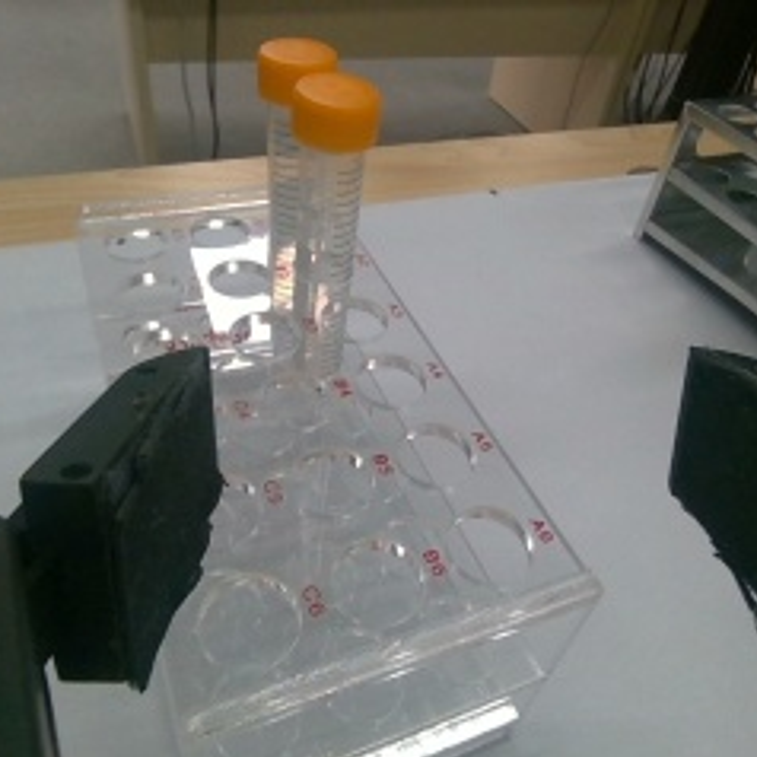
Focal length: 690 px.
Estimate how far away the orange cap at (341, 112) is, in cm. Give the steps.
Actual size ≈ 2.0 cm
Edge pixels: (294, 112), (380, 112)
Apparent size = 380 − 294 = 86 px
Depth = focal length × actual size ÷ apparent size = 690 × 2.0 ÷ 86 = 16.0 cm
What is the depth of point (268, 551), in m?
0.128
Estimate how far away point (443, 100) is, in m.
2.181
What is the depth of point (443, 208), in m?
0.366
